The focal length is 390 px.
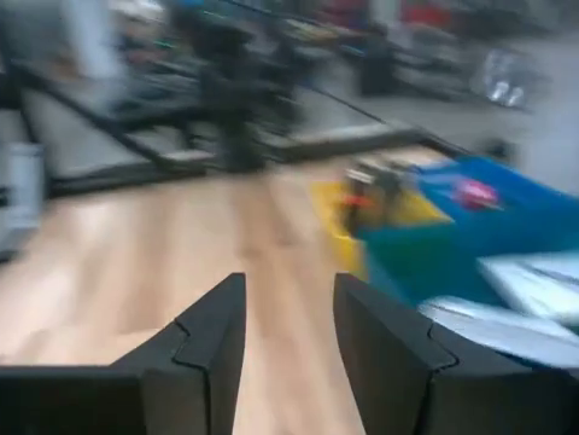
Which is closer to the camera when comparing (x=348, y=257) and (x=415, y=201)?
(x=348, y=257)

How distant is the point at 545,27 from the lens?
419.3 cm

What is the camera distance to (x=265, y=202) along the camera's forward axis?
619 mm

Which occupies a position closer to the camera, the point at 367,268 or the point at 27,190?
the point at 367,268

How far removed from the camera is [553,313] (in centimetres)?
33.8

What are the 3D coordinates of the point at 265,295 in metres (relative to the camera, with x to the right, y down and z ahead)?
(-0.025, 0.082, 0.413)

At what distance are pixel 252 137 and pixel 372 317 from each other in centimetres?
66.9

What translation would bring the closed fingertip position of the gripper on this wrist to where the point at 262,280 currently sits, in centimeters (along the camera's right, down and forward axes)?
(-3.1, 5.1, 32.6)

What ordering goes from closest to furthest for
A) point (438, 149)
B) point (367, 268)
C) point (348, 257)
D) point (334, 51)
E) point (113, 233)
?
point (367, 268), point (348, 257), point (113, 233), point (438, 149), point (334, 51)

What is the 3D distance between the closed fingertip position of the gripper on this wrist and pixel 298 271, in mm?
342

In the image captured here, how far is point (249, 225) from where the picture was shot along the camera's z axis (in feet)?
1.820

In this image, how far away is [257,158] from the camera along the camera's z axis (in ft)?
2.419

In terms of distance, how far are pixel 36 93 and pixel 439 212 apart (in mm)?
643

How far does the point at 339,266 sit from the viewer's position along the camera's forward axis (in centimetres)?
45.2

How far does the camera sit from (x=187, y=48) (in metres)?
0.556

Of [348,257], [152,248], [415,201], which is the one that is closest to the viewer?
[348,257]

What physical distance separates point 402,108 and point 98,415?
4.421m

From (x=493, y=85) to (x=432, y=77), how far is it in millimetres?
574

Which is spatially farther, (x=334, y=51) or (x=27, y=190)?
(x=334, y=51)

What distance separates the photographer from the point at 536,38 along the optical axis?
4127 millimetres

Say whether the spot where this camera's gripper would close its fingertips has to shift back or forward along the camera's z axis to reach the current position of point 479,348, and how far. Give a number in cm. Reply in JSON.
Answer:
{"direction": "back", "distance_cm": 4.1}

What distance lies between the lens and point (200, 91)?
571mm

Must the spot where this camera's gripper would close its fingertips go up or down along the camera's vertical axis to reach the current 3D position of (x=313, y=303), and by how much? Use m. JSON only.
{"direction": "down", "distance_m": 0.067}

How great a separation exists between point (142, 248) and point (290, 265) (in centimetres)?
20.4

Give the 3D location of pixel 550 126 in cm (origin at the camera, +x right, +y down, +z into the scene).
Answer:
(226.1, -79.3, 360.8)

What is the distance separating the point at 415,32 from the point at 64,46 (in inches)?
128.46

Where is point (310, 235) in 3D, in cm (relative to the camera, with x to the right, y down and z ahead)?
(2.7, 2.3, 52.1)
